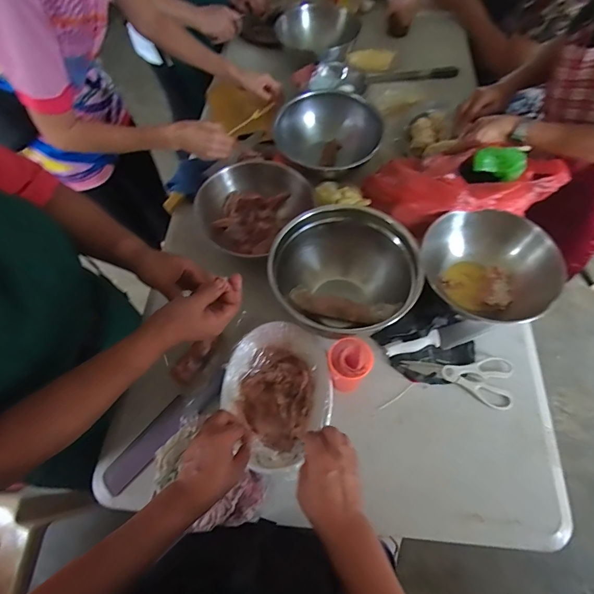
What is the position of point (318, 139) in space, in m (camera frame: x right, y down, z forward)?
(0.052, -0.386, 0.920)

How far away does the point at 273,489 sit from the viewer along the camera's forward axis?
590 millimetres

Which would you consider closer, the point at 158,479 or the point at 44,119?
the point at 158,479

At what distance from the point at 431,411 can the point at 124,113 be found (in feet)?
3.362

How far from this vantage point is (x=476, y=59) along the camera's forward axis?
119.9cm

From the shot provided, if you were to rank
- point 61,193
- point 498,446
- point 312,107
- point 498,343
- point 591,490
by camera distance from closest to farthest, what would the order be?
point 61,193, point 498,446, point 498,343, point 312,107, point 591,490

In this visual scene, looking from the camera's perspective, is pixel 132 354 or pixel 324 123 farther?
pixel 324 123

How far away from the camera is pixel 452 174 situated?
27.51 inches

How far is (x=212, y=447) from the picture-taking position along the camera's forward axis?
48.5 centimetres

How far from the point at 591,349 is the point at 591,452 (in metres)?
0.401

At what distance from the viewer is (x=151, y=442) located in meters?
0.622

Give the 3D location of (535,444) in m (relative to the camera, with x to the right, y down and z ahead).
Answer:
(0.385, 0.237, 0.605)

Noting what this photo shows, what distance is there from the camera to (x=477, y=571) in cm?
115.8

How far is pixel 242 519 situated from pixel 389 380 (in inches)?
12.92

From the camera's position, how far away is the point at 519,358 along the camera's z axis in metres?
0.670

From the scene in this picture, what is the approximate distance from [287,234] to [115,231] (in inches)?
11.03

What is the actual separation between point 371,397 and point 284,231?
33.1cm

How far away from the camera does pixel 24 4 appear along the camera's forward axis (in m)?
0.535

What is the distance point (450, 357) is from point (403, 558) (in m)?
0.821

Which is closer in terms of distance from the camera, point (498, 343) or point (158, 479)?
point (158, 479)

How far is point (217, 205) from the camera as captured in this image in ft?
2.652

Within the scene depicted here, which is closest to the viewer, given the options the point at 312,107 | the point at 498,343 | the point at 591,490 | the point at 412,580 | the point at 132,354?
the point at 132,354

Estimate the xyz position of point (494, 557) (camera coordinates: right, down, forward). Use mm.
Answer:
(617, 812, 1170)
